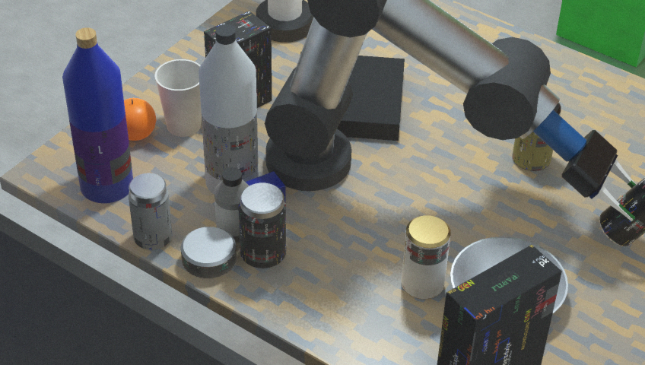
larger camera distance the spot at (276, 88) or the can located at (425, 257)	The spot at (276, 88)
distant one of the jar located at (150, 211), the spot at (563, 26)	The spot at (563, 26)
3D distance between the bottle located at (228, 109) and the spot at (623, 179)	2.1 feet
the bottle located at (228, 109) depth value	6.3 feet
